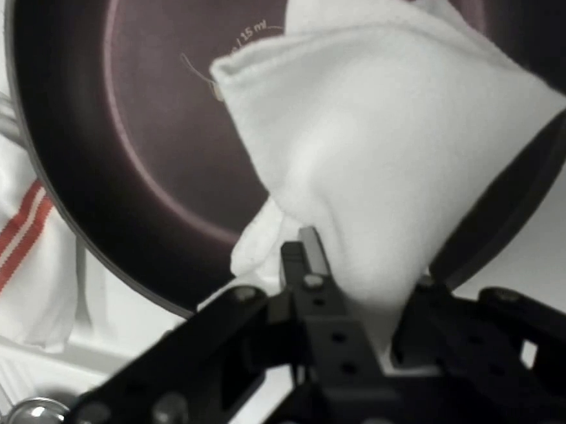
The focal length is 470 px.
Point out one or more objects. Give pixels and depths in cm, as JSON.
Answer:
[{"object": "cloth", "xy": [379, 128], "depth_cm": 13.5}, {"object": "pan", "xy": [166, 122], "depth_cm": 32.8}]

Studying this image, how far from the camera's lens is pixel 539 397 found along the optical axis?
8.1 centimetres

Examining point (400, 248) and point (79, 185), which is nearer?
point (400, 248)

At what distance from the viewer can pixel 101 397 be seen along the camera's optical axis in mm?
85

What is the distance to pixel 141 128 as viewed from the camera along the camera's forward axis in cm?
33.4

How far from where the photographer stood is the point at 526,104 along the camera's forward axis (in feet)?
0.430

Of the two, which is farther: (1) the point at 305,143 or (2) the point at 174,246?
(2) the point at 174,246

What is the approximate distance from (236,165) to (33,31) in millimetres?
156

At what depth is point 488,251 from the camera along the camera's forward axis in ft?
0.740

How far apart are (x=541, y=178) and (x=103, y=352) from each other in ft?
1.151

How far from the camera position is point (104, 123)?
1.091 ft

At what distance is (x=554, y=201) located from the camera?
282 millimetres

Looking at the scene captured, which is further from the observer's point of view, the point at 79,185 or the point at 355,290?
the point at 79,185

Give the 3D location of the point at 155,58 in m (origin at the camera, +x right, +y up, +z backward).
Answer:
(-0.087, 0.105, -0.317)

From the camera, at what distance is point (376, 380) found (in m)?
0.083

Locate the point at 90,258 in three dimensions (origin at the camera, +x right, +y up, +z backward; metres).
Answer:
(-0.158, -0.038, -0.379)

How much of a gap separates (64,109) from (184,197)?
0.102m

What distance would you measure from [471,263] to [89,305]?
1.007ft
